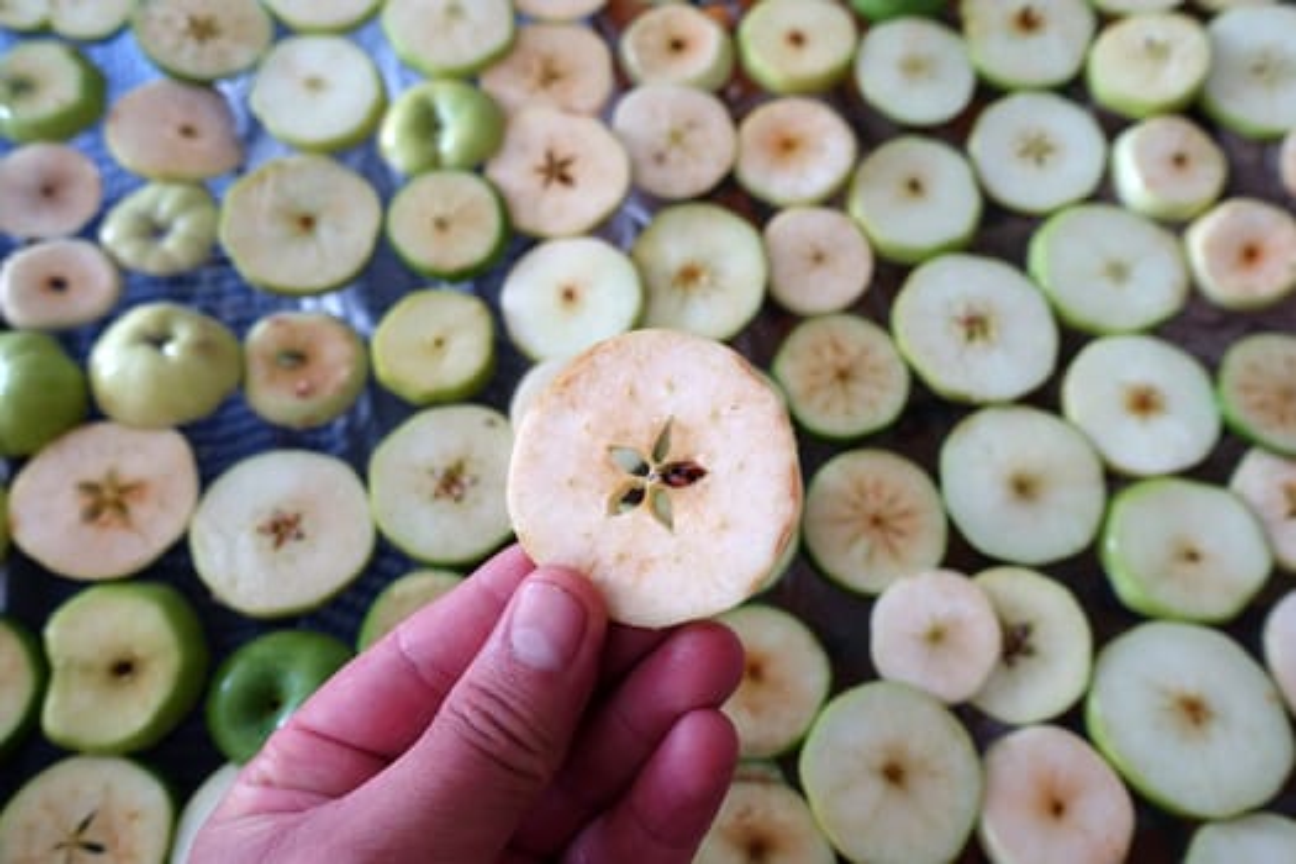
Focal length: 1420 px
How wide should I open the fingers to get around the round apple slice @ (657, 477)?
roughly 5.8cm
